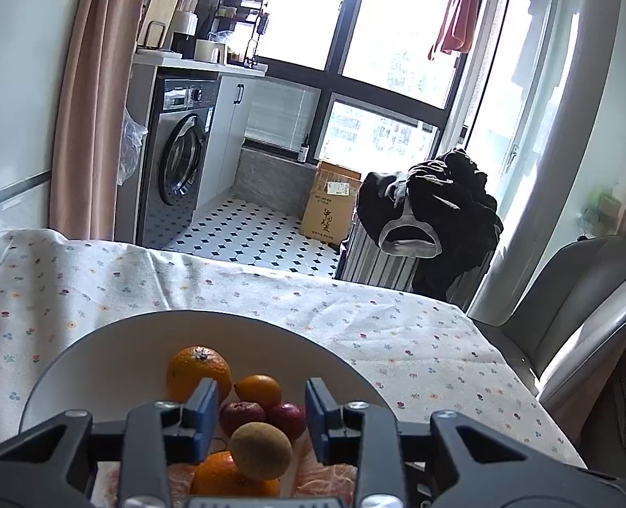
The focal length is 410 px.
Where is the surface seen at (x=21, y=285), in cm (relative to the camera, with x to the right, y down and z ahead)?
(-24.6, 2.1, 27.9)

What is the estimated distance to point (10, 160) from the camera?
0.744 meters

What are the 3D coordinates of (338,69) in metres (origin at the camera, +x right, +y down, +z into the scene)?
(0.191, -1.218, 2.482)

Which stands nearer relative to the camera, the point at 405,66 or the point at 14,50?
the point at 14,50

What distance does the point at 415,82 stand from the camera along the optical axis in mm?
2434

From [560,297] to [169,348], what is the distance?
1.121m

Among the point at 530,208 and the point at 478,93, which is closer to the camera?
the point at 530,208

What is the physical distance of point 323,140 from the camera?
2700mm

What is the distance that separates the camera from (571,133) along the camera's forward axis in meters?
0.992

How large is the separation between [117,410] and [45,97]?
3.121 ft

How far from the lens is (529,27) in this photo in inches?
62.63

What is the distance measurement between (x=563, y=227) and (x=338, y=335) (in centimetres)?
109.3

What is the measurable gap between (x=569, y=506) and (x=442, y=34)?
221.4 centimetres

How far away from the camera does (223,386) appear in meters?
0.223

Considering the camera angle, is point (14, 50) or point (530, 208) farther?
point (530, 208)

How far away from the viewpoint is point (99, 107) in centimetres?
96.2

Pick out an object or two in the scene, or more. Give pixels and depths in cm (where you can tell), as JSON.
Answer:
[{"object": "brown kiwi", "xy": [261, 450], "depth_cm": 15.2}, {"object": "white bowl", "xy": [104, 342], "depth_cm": 21.1}, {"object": "grey chair", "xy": [595, 310]}]

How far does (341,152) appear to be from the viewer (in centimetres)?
272.3
